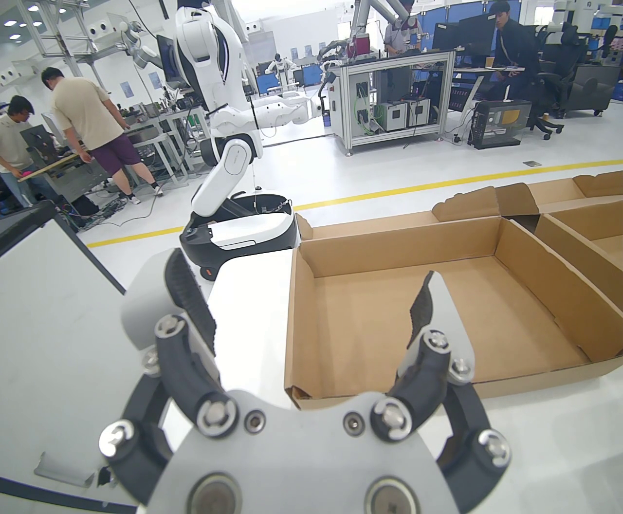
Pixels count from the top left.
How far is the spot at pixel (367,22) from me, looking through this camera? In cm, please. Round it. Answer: 248 cm
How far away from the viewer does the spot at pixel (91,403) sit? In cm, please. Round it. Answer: 39 cm
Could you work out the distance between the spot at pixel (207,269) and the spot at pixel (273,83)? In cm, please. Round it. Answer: 508 cm
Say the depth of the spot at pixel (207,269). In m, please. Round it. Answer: 1.45 m
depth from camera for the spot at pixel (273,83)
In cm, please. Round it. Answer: 481 cm
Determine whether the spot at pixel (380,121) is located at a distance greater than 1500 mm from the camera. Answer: Yes
